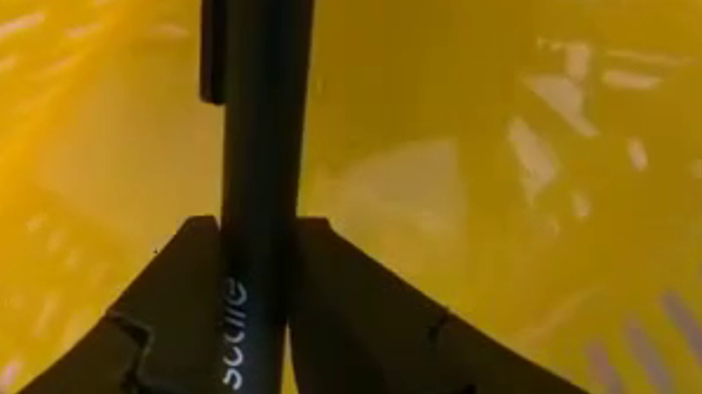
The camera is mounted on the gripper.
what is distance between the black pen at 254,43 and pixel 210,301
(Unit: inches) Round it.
1 in
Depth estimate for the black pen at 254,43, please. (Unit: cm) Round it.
8 cm
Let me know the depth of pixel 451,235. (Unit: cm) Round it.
13 cm
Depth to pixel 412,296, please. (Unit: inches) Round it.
3 in
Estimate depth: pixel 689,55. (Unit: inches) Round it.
5 in
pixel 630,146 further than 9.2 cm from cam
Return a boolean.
True
